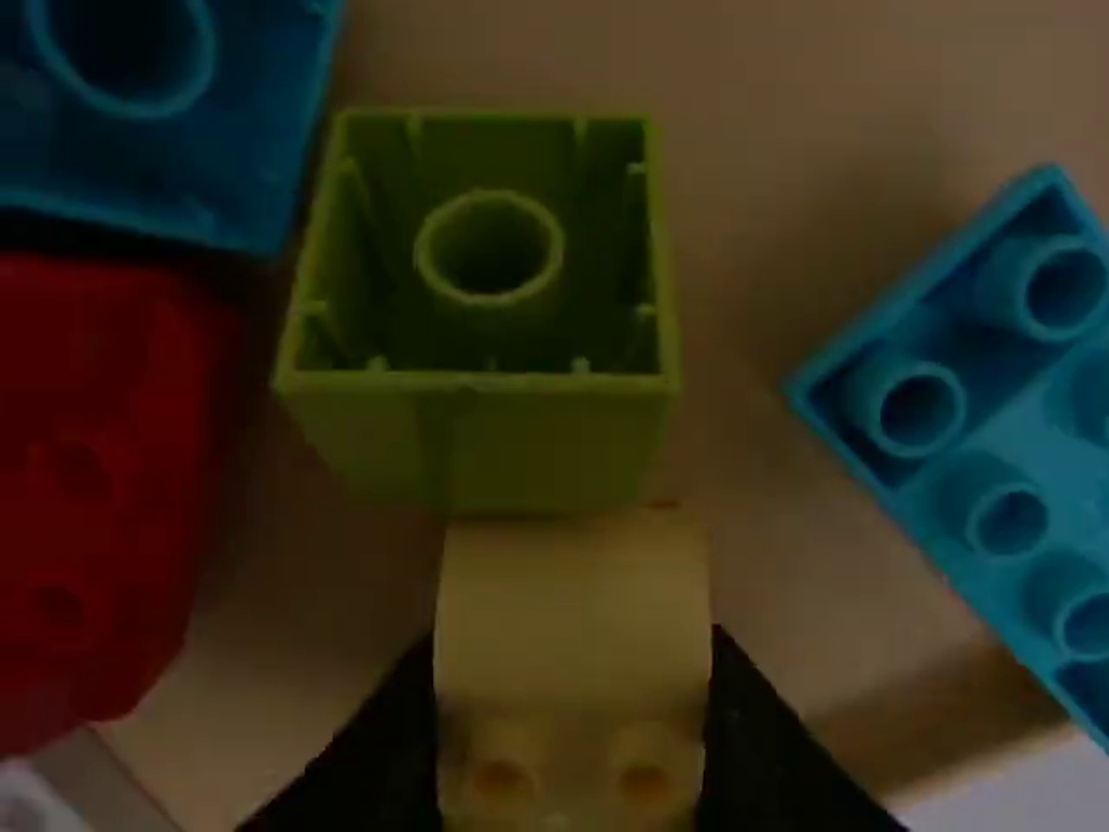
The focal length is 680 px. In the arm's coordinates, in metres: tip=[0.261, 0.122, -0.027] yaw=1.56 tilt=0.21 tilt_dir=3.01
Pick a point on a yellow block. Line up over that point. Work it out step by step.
Yellow block: pixel (572, 607)
Spot straight below the gripper: (572, 668)
Error right in the picture ≈ 0.000 m
Error up in the picture ≈ 0.019 m
Picture right, in the arm's axes = (cos(yaw), sin(yaw)) = (cos(1.56), sin(1.56)) = (0.011, 1.000)
Picture up, in the arm's axes = (-sin(yaw), cos(yaw)) = (-1.000, 0.011)
Move = error right · picture right + error up · picture up = 0.000 · (0.011, 1.000) + 0.019 · (-1.000, 0.011) = (-0.019, 0.000) m
New position = tip + move = (0.261, 0.122) + (-0.019, 0.000) = (0.242, 0.122) m
Distance to move = √((-0.019)² + 0.000²) = 0.019 m
Lined up before moving (within 0.02 m)? 0.019 < 0.02, so yes
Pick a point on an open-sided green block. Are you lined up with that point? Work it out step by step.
Open-sided green block: pixel (477, 418)
Spot straight below the gripper: (572, 668)
Error right in the picture ≈ -0.008 m
Error up in the picture ≈ 0.044 m
Picture right, in the arm's axes = (cos(yaw), sin(yaw)) = (cos(1.56), sin(1.56)) = (0.011, 1.000)
Picture up, in the arm's axes = (-sin(yaw), cos(yaw)) = (-1.000, 0.011)
Move = error right · picture right + error up · picture up = -0.008 · (0.011, 1.000) + 0.044 · (-1.000, 0.011) = (-0.044, -0.008) m
New position = tip + move = (0.261, 0.122) + (-0.044, -0.008) = (0.217, 0.114) m
Distance to move = √((-0.044)² + (-0.008)²) = 0.045 m
Lined up (within 0.02 m)? 0.045 ≥ 0.02, so no
